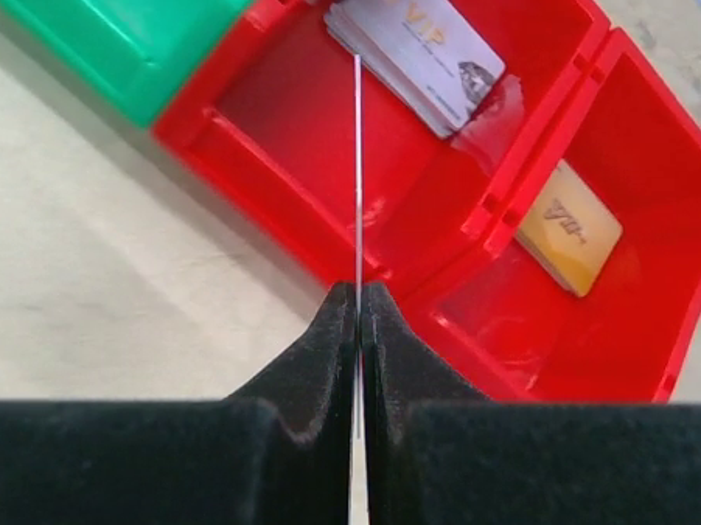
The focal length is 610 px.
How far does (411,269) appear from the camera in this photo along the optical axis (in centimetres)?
25.1

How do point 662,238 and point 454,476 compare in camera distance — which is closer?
point 454,476

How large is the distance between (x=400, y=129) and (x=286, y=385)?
0.824 ft

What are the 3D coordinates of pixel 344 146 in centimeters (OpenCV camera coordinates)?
(-0.3, -5.8, 30.3)

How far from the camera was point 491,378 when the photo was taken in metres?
0.28

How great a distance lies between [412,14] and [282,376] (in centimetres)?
26.7

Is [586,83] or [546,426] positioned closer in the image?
[546,426]

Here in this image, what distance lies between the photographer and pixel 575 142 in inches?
13.38

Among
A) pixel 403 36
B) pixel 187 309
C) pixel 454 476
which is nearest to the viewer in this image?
pixel 454 476

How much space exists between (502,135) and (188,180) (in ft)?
0.46

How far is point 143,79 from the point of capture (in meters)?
0.23

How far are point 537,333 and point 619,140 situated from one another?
114 millimetres

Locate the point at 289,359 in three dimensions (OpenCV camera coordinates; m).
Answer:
(-0.009, 0.015, 0.096)

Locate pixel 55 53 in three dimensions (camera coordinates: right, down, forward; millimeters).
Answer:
(-113, -80, 230)

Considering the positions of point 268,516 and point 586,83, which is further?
point 586,83

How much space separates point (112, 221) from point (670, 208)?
292 millimetres

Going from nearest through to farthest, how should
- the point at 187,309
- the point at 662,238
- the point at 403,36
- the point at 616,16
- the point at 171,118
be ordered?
1. the point at 171,118
2. the point at 187,309
3. the point at 403,36
4. the point at 662,238
5. the point at 616,16

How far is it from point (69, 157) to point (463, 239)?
16.5 centimetres

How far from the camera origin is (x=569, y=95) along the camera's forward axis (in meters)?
0.27

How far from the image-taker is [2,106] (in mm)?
243

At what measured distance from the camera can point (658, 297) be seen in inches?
12.14

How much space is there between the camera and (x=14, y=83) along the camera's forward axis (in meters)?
0.25

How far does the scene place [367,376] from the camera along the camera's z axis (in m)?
0.09
